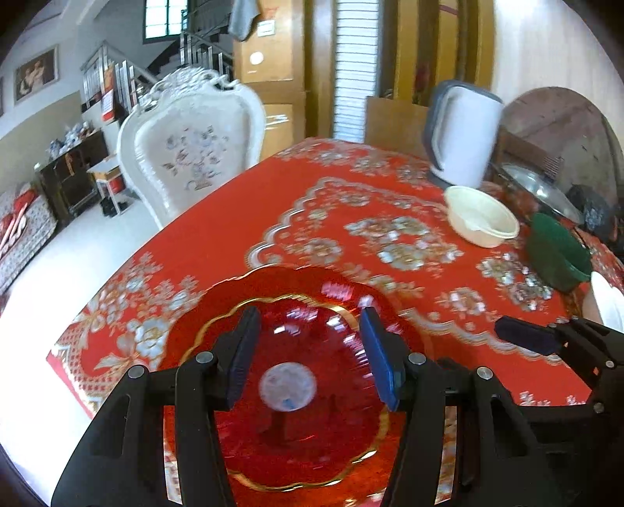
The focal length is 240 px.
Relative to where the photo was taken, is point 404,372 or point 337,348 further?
point 337,348

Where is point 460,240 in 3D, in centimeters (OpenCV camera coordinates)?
(23.7, -2.3, 32.4)

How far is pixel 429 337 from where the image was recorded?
0.21 m

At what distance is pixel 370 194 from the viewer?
0.41 m

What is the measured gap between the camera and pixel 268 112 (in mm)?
1005

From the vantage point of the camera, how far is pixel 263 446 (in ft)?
0.45

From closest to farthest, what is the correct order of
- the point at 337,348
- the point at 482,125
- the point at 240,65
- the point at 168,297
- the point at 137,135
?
the point at 337,348 < the point at 168,297 < the point at 482,125 < the point at 137,135 < the point at 240,65

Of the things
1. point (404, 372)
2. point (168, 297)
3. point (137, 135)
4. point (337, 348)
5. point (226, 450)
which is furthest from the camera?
point (137, 135)

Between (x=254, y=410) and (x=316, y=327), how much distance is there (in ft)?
0.30

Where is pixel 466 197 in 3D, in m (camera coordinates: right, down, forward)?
(0.290, -0.108, 0.368)

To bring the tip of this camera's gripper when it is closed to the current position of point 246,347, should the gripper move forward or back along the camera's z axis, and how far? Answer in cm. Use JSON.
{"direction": "back", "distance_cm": 3.8}

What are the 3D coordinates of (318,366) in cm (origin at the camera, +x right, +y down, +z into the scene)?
(0.8, 9.4, 19.0)

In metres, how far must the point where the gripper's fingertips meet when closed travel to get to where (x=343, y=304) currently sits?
0.08

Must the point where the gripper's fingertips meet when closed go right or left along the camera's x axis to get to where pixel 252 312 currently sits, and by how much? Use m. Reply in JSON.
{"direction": "left", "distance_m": 0.026}

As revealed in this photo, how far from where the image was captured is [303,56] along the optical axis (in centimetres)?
77.0

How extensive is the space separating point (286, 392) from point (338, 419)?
0.05 metres

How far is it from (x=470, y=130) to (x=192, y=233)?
1.771ft

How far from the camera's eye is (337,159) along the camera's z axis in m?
0.55

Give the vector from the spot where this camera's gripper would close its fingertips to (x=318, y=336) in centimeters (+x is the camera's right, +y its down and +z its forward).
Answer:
(0.9, 3.8, 7.7)

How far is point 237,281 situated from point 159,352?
0.11 metres

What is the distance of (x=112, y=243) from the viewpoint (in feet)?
4.81

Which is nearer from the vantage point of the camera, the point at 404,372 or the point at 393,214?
the point at 404,372

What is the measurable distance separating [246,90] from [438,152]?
60.2cm

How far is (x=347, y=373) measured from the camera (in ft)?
0.60

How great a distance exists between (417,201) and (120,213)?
8.044 ft

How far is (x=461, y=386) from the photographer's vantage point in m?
0.06

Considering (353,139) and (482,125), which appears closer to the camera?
(482,125)
